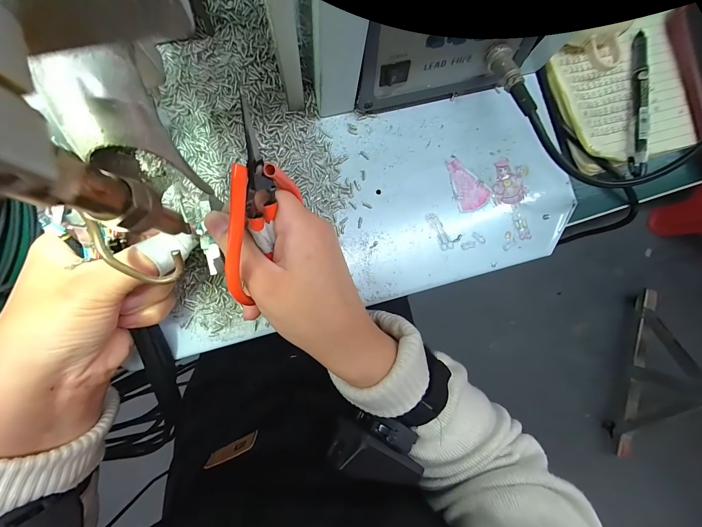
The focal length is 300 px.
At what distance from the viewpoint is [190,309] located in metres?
0.210

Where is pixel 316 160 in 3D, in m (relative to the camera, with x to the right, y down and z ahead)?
(-0.026, -0.078, 0.225)

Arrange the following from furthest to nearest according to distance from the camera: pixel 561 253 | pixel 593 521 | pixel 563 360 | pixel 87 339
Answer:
1. pixel 561 253
2. pixel 563 360
3. pixel 593 521
4. pixel 87 339

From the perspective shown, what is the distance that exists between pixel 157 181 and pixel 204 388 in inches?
13.41

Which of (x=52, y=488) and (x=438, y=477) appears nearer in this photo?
(x=52, y=488)

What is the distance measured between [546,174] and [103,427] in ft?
1.183

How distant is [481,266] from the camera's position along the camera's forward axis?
0.231 metres

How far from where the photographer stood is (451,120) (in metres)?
0.238

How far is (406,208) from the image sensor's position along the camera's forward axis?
9.01 inches

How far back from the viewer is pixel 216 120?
0.718 ft

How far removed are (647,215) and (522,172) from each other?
137.1 centimetres

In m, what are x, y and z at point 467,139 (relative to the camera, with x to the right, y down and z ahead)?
(0.094, -0.100, 0.239)

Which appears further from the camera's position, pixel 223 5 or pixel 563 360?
pixel 563 360

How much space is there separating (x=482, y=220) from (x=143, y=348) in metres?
0.257

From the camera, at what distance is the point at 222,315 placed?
211 millimetres

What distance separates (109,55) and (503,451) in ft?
1.032

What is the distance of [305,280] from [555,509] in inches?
8.68

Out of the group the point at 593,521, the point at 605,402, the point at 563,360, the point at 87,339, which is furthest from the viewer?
the point at 563,360

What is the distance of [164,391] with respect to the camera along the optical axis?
20.5 centimetres

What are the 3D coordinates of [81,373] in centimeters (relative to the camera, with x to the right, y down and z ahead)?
(-13.6, 5.6, 14.9)

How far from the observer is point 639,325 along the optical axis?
3.331 feet

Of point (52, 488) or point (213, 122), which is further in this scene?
point (213, 122)

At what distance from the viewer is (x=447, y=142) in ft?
0.777
